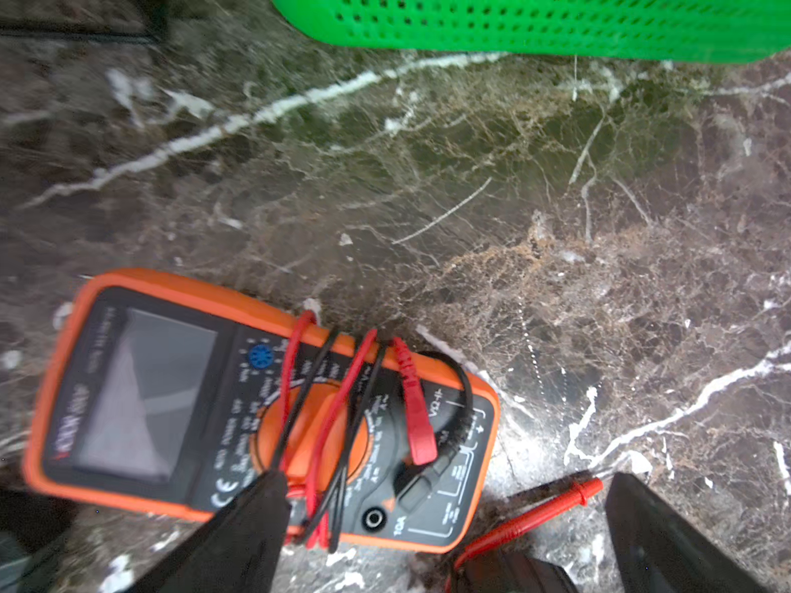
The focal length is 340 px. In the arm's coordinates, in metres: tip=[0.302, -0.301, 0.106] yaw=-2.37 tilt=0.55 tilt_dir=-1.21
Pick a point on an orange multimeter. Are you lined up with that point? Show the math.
Orange multimeter: at (236, 401)
Going straight down, the gripper lands at: (423, 441)
Gap right in the image: about -0.071 m
Gap up in the image: about 0.015 m
Image right, in the arm's axes = (cos(yaw), sin(yaw)) = (cos(-2.37), sin(-2.37)) = (-0.717, -0.697)
Image up, in the arm's axes = (-sin(yaw), cos(yaw)) = (0.697, -0.717)
Move = gap right * image right + gap up * image up = -0.071 * (-0.717, -0.697) + 0.015 * (0.697, -0.717) = (0.061, 0.039) m
Target = tip + move = (0.302, -0.301) + (0.061, 0.039) = (0.363, -0.262) m
Distance to move = sqrt(0.061^2 + 0.039^2) = 0.072 m
Lined up (within 0.02 m)? 0.072 >= 0.02, so no
